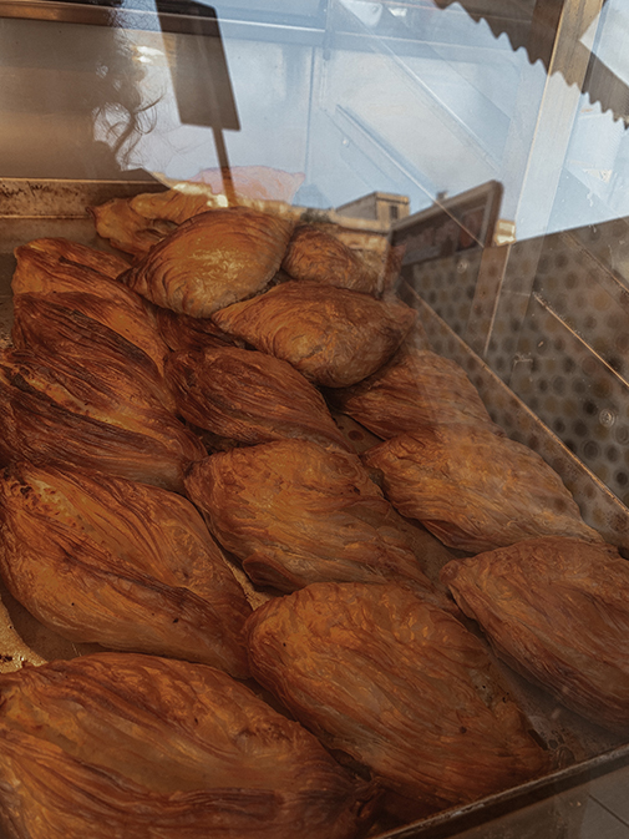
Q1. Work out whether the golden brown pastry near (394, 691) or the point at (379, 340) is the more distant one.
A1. point at (379, 340)

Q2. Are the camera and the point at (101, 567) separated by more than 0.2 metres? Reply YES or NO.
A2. YES

